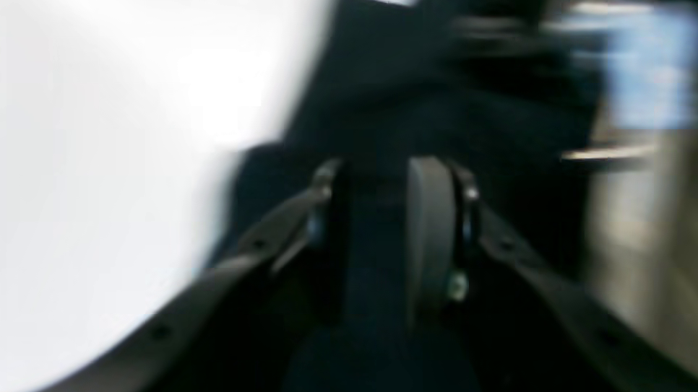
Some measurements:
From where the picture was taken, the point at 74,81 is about 0.253 m away.
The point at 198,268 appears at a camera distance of 0.212 m.
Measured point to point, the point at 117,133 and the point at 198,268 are 0.096 m apart.
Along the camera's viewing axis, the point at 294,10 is 0.264 m out.
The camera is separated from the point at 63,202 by 0.228 m.
